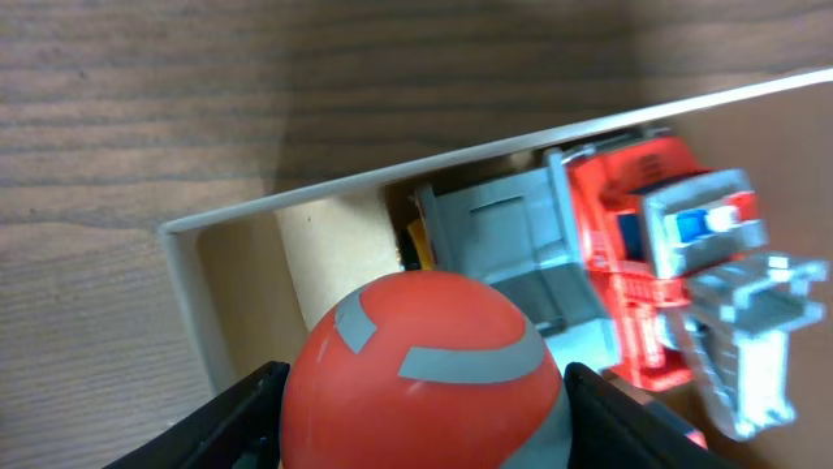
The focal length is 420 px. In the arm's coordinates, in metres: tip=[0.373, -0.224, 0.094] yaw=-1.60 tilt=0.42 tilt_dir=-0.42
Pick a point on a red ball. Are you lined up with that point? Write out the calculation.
Red ball: pixel (423, 384)
Where the gripper would land: (417, 384)
Error right in the image ≈ -0.002 m
Error up in the image ≈ 0.009 m
Image right, in the arm's axes = (cos(yaw), sin(yaw)) = (cos(-1.60), sin(-1.60)) = (-0.029, -1.000)
Image up, in the arm's axes = (-sin(yaw), cos(yaw)) = (1.000, -0.029)
Move = error right · image right + error up · image up = -0.002 · (-0.029, -1.000) + 0.009 · (1.000, -0.029) = (0.009, 0.002) m
Goal = tip + move = (0.373, -0.224) + (0.009, 0.002) = (0.382, -0.222) m
Length of the move = √(0.009² + 0.002²) = 0.009 m
Lined up (within 0.02 m)? 0.009 < 0.02, so yes
